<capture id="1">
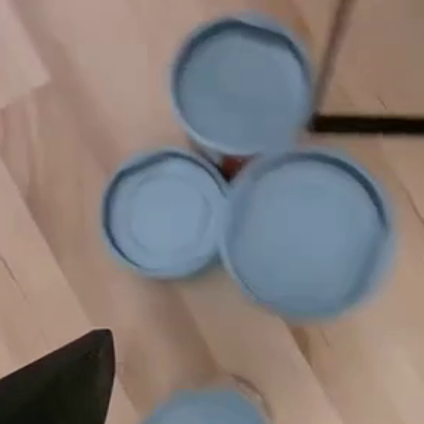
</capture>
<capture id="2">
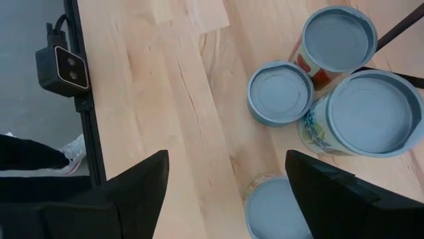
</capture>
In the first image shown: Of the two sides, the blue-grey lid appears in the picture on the right.
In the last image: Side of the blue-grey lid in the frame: right.
